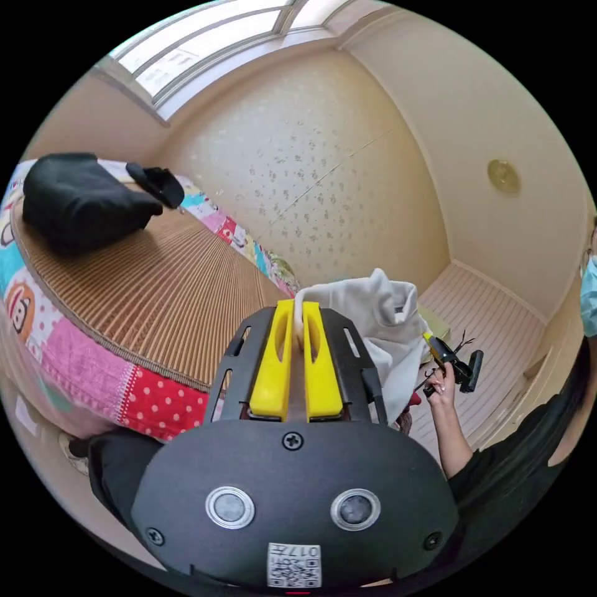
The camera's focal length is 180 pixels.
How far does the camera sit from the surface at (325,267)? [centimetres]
The surface at (325,267) sits about 223.3 cm away.
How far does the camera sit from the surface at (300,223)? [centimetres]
I'd estimate 186.2 cm.
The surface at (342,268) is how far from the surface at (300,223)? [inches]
Approximately 33.2 in.
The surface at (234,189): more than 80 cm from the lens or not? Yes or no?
yes
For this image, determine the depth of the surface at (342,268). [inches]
Depth: 90.9 in.
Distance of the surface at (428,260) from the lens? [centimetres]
The surface at (428,260) sits about 262.1 cm away.
